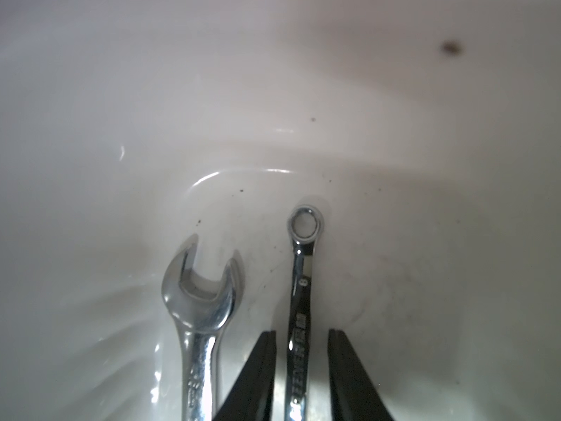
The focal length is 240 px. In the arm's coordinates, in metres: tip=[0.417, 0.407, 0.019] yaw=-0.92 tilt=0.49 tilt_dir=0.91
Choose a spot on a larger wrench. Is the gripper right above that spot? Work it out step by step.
Larger wrench: at (198, 309)
Going straight down, the gripper lands at: (298, 344)
Offset right in the image ≈ -0.042 m
Offset up in the image ≈ 0.012 m
Image right, in the arm's axes = (cos(yaw), sin(yaw)) = (cos(-0.92), sin(-0.92)) = (0.606, -0.796)
Image up, in the arm's axes = (-sin(yaw), cos(yaw)) = (0.796, 0.606)
Move = offset right * image right + offset up * image up = -0.042 * (0.606, -0.796) + 0.012 * (0.796, 0.606) = (-0.016, 0.041) m
Goal = tip + move = (0.417, 0.407) + (-0.016, 0.041) = (0.401, 0.448) m
Distance to move = sqrt((-0.016)^2 + 0.041^2) = 0.044 m
Lined up (within 0.02 m)? 0.044 >= 0.02, so no
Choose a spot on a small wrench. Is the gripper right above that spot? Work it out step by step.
Small wrench: at (300, 291)
Going straight down, the gripper lands at: (298, 344)
Offset right in the image ≈ 0.002 m
Offset up in the image ≈ 0.020 m
Image right, in the arm's axes = (cos(yaw), sin(yaw)) = (cos(-0.92), sin(-0.92)) = (0.606, -0.796)
Image up, in the arm's axes = (-sin(yaw), cos(yaw)) = (0.796, 0.606)
Move = offset right * image right + offset up * image up = 0.002 * (0.606, -0.796) + 0.020 * (0.796, 0.606) = (0.017, 0.011) m
Goal = tip + move = (0.417, 0.407) + (0.017, 0.011) = (0.434, 0.418) m
Distance to move = sqrt(0.017^2 + 0.011^2) = 0.02025 m
Lined up (within 0.02 m)? 0.02025 >= 0.02, so no
